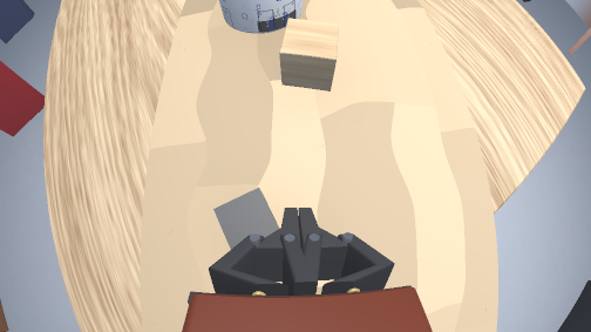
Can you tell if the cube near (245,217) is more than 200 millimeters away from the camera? No
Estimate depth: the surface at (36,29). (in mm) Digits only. 1269
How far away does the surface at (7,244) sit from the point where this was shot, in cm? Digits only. 71.0
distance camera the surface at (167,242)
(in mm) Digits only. 150
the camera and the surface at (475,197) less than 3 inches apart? No
